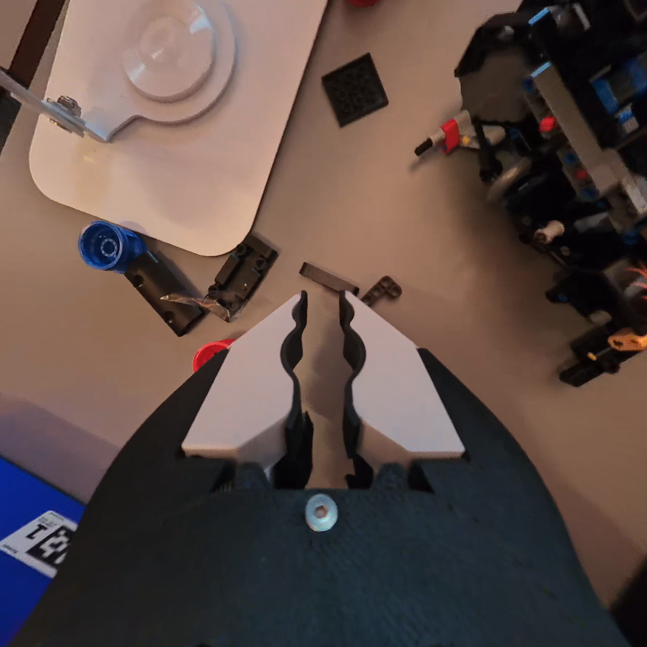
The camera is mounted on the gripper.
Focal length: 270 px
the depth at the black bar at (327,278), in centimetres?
16.9

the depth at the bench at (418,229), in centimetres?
16.9

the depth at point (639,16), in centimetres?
7.7

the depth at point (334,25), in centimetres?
16.9

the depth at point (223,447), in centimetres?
6.4

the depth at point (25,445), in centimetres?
20.4

